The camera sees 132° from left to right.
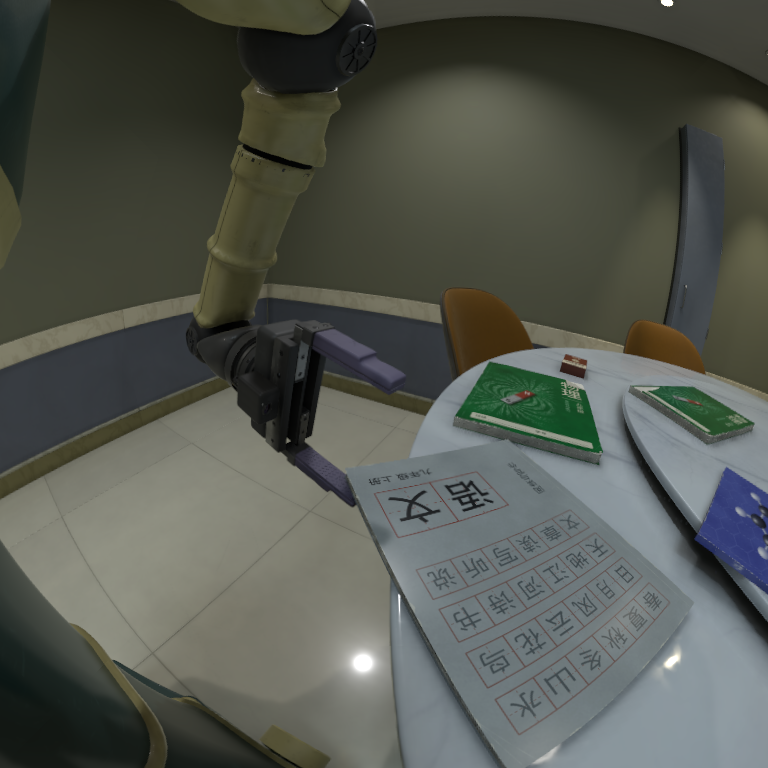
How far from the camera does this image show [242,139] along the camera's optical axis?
0.639 ft

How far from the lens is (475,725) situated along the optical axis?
0.097 m

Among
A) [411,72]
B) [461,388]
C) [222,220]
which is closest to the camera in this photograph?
[222,220]

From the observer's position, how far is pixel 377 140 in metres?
1.622

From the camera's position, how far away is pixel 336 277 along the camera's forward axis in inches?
80.56

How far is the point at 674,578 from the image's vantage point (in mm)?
164

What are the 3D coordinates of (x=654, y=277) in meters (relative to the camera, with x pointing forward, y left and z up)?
(1.228, -1.357, 0.534)

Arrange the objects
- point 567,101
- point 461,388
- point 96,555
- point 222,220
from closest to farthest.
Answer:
point 222,220 < point 461,388 < point 96,555 < point 567,101

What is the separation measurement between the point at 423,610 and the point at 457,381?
404 millimetres

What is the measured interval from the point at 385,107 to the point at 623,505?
2.194m

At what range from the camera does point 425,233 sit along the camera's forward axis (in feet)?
5.610

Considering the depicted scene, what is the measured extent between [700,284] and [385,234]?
174.8 centimetres

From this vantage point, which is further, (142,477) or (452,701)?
(142,477)

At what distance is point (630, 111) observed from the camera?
37.70 inches

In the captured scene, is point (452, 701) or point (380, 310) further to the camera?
point (380, 310)

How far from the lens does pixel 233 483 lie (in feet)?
4.292

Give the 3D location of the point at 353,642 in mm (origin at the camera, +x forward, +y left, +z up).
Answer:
(733, 85, -720)

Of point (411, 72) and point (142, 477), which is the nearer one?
point (142, 477)

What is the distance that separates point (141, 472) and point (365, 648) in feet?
4.110

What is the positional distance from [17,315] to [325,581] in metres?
1.719

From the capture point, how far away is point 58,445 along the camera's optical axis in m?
1.094

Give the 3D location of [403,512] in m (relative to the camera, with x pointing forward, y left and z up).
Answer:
(0.240, -0.015, -0.097)

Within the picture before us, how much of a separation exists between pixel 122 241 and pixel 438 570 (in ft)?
6.282
